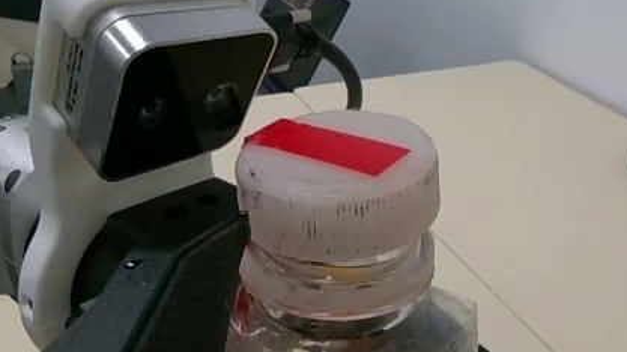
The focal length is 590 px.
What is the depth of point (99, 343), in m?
0.063
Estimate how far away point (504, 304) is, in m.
0.444
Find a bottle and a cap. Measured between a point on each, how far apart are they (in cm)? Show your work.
Bottle: at (343, 322), depth ≈ 11.6 cm
Cap: at (337, 184), depth ≈ 10.9 cm
Difference in the image plane ≈ 2.7 cm
Depth difference = 11.6 - 10.9 = 0.7 cm
Distance = sqrt(difference in the image plane^2 + depth difference^2) = sqrt(2.7^2 + 0.7^2) = 2.8 cm
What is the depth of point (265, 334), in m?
0.121
